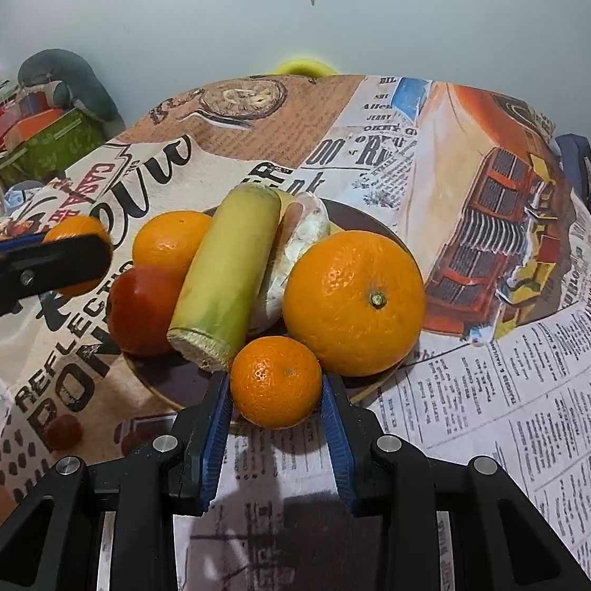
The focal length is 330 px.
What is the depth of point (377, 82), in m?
0.406
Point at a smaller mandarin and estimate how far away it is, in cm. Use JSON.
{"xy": [275, 381], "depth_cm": 10.6}
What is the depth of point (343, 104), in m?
0.388
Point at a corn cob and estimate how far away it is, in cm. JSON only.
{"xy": [233, 276], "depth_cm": 15.1}
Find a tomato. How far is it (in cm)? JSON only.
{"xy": [141, 310], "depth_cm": 15.1}
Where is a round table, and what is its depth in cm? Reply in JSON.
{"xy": [546, 376], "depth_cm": 13.6}
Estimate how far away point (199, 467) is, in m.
0.071
